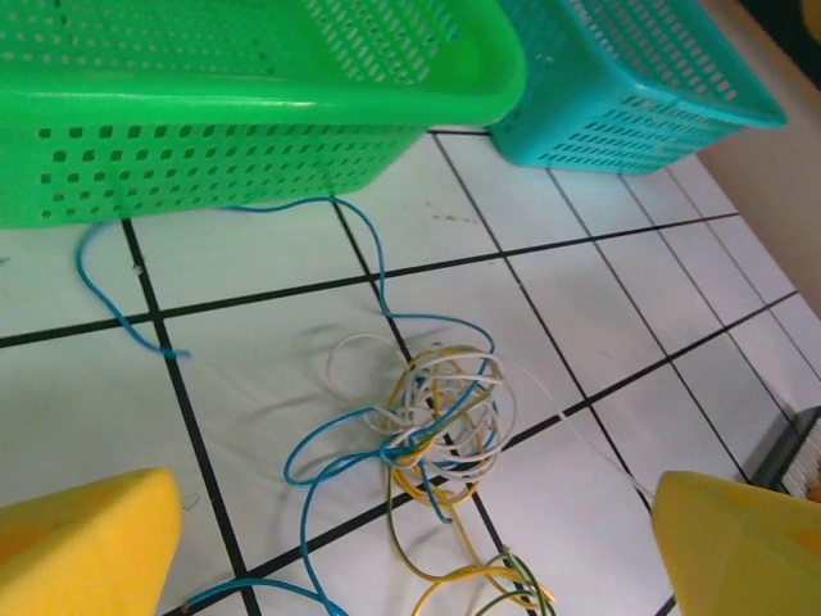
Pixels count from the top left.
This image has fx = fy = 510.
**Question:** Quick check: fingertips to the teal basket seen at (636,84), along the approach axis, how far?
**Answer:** 22.7 centimeters

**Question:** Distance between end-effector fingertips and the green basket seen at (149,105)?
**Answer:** 10.6 centimeters

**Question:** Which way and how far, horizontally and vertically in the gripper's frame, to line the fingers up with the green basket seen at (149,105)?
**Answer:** 6.3 centimeters to the left, 6.3 centimeters up

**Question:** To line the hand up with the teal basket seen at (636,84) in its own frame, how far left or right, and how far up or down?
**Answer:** 12.0 centimeters to the right, 6.1 centimeters up

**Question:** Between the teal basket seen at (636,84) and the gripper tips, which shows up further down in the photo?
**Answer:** the gripper tips

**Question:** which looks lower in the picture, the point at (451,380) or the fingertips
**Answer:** the fingertips

